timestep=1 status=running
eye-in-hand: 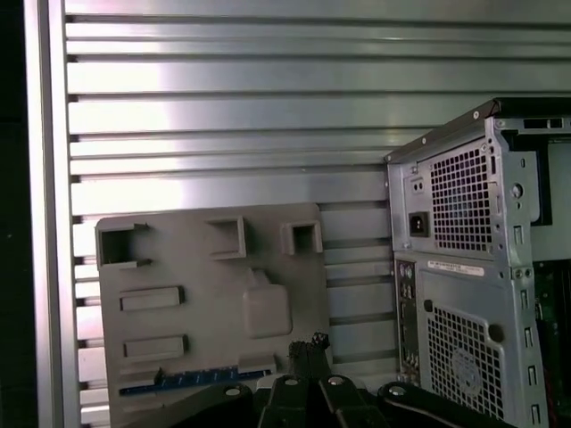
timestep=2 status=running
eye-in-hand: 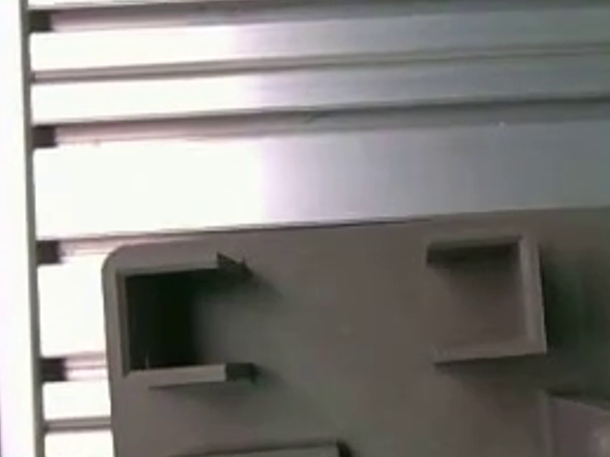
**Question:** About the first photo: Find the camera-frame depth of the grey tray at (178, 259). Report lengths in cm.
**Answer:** 34.2

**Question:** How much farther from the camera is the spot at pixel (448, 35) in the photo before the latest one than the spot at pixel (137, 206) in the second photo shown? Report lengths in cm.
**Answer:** 6.3

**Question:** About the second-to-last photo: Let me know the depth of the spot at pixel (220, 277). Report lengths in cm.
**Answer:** 34.6

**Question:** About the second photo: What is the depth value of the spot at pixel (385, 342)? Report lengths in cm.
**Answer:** 30.7

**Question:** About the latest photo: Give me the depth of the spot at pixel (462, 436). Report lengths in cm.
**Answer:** 29.9

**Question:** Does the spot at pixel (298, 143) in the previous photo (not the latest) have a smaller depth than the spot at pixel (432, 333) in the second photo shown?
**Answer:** No

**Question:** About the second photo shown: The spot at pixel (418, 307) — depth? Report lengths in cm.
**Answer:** 30.7

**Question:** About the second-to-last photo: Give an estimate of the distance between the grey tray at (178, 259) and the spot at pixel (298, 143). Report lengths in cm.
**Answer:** 16.8

